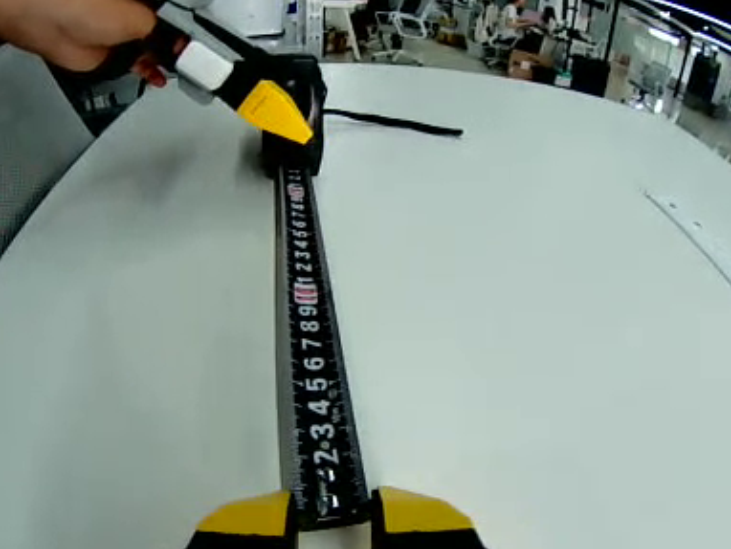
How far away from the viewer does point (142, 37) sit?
19.5cm

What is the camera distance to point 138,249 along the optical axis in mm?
218

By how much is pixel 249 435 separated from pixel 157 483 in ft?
0.133

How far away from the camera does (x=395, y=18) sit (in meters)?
3.917

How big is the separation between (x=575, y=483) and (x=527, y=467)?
0.023m

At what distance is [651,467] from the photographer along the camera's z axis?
133mm

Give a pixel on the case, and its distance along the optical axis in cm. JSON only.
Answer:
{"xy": [309, 88], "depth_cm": 25.9}

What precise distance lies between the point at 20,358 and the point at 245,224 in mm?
156

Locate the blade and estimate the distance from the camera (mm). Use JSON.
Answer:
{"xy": [310, 366], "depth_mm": 152}

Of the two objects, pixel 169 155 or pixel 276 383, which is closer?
pixel 276 383

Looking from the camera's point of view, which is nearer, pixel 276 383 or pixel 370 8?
pixel 276 383

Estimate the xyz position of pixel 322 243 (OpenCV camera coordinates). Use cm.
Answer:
(-2.3, -1.6, 21.4)

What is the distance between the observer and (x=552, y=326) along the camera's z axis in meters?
0.195

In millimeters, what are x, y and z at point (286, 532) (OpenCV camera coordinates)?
(-17, 57, 76)

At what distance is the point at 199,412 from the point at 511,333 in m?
0.147

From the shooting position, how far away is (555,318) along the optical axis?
7.84 inches

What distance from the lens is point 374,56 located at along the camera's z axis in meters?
4.080

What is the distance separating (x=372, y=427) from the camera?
0.147 meters

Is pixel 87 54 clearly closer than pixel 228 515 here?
No
